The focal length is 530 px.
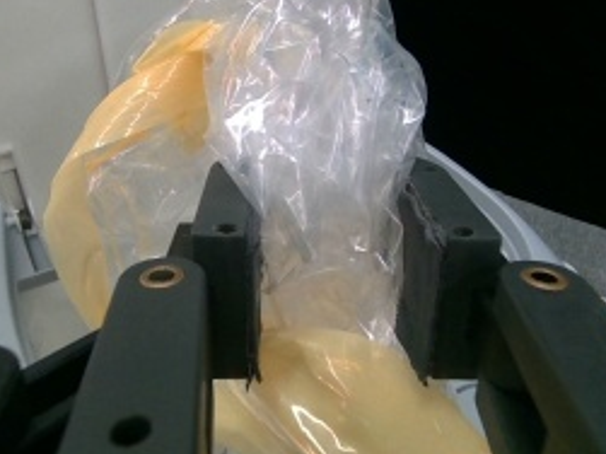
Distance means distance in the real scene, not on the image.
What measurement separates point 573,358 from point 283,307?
0.05 metres

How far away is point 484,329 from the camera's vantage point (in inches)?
3.41

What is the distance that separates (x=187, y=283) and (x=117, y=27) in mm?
127

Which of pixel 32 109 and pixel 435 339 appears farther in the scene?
pixel 32 109

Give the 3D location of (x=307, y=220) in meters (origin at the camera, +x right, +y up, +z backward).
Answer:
(0.001, 0.001, -0.099)

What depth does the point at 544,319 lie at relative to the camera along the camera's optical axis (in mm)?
69

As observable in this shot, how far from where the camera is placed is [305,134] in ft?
0.33

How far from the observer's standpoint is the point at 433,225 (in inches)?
3.45

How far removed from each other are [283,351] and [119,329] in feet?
0.14

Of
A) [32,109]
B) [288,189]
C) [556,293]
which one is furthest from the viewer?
[32,109]

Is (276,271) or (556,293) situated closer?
(556,293)

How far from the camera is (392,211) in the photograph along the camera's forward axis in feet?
0.33

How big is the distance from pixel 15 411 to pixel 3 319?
0.11 meters

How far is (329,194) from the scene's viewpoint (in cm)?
10.0

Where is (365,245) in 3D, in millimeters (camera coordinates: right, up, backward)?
(12, -3, -102)

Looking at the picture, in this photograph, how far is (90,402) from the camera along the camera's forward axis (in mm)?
55

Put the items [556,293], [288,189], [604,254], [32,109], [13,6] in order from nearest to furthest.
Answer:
1. [556,293]
2. [288,189]
3. [13,6]
4. [32,109]
5. [604,254]

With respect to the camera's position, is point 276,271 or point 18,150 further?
point 18,150

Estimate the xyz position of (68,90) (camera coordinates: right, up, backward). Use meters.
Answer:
(-0.078, 0.046, -0.171)

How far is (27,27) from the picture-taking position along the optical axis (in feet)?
0.50

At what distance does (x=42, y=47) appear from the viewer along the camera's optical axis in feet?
0.52

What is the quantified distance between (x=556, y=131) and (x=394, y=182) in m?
0.75
